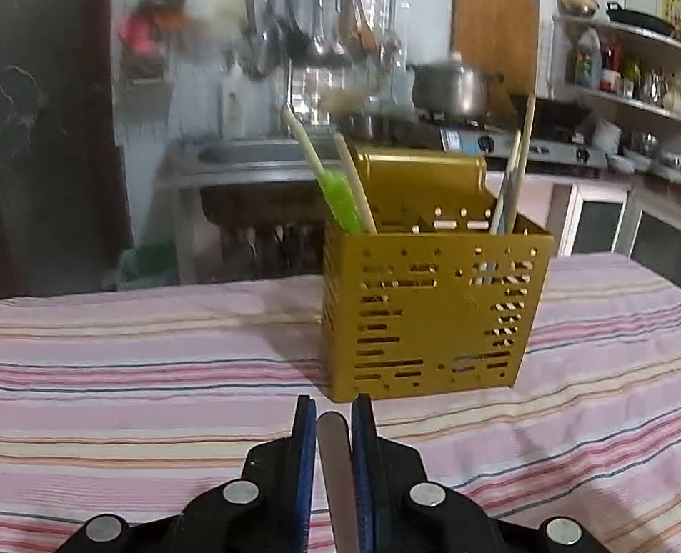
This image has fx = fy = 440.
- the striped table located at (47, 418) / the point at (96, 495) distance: 9 centimeters
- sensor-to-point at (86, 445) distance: 24 centimeters
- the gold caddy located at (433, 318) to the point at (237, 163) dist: 91 centimeters
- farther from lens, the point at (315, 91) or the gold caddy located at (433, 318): the point at (315, 91)
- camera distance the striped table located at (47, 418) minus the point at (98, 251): -122 centimeters
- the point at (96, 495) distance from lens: 21 centimeters
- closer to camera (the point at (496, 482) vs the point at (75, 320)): the point at (496, 482)
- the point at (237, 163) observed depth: 108 centimeters
